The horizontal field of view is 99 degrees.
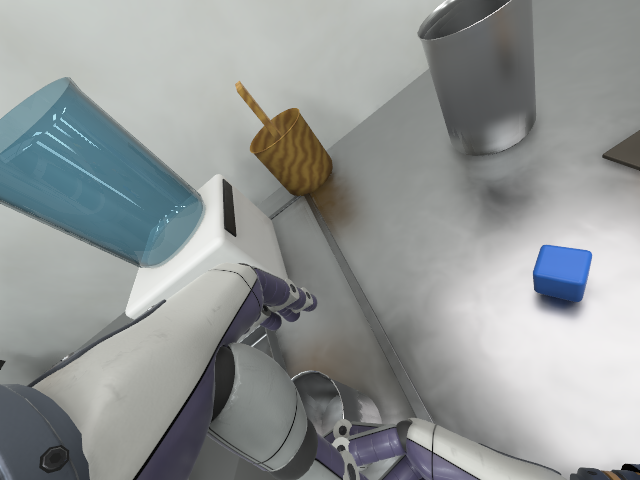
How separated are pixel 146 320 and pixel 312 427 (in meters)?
0.08

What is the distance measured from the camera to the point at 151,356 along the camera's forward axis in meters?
0.07

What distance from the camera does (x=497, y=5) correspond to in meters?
0.46

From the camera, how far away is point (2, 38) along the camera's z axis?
63.2 centimetres

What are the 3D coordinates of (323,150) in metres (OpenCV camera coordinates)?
(0.010, -0.261, 0.794)

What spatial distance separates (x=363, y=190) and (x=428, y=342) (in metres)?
0.40

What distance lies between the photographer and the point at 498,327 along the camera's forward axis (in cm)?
36.8

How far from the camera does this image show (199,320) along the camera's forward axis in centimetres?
8.9

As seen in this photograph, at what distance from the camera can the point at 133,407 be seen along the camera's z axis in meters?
0.06

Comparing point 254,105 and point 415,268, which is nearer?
point 415,268

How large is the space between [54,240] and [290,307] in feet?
3.83

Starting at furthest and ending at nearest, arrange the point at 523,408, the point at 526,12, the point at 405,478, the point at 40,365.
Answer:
the point at 40,365, the point at 526,12, the point at 523,408, the point at 405,478

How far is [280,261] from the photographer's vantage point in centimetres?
66.8

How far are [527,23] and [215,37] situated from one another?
2.354ft

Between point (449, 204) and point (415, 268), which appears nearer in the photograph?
point (415, 268)

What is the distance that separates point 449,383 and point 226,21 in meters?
0.95

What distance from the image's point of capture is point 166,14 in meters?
0.69

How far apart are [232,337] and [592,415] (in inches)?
15.34

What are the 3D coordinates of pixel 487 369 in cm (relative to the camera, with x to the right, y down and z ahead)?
(21.5, 16.6, 34.9)

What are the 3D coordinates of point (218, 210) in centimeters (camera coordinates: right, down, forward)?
(-21.0, -6.1, 56.3)

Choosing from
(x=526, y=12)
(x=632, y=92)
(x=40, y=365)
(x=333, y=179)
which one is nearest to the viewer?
(x=526, y=12)

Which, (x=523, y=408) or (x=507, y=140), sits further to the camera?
(x=507, y=140)

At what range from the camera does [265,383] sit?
91mm
